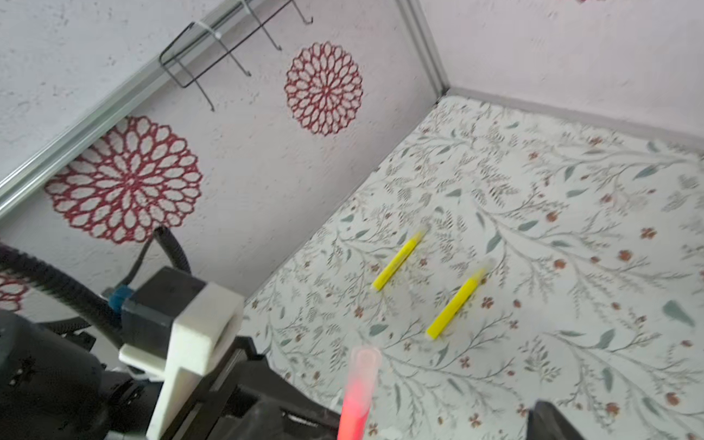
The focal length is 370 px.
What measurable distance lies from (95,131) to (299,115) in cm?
32.1

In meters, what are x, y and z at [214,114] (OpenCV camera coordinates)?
(-0.233, -0.174, 0.679)

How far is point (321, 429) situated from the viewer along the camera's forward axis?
0.228 m

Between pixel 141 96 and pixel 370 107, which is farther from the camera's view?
pixel 370 107

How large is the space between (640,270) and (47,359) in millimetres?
525

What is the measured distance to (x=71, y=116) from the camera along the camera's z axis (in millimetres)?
599

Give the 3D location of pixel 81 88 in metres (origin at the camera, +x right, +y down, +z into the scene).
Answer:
(-0.385, -0.180, 0.591)

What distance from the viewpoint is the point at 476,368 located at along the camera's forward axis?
43.0 centimetres

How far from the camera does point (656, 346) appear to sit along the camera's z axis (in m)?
0.334

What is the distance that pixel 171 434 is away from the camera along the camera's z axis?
0.221 meters

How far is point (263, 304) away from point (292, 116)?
34.7 cm

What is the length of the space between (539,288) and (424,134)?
422mm

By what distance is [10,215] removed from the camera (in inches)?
24.13

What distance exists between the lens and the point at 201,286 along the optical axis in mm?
204

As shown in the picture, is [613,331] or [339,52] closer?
[613,331]

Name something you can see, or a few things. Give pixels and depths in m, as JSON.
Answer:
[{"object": "red-pink pen", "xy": [355, 425], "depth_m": 0.203}, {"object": "table", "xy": [583, 354], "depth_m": 0.371}]

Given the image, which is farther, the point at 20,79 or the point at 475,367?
the point at 20,79

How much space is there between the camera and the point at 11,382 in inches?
8.29
